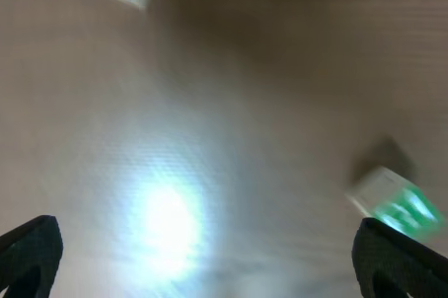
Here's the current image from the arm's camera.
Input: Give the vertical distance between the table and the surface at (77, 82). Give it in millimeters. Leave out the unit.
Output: 0
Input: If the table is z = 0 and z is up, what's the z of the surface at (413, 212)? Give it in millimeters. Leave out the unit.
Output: 31
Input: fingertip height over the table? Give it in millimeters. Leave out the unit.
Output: 114
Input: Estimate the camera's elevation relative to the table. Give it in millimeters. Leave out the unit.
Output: 203
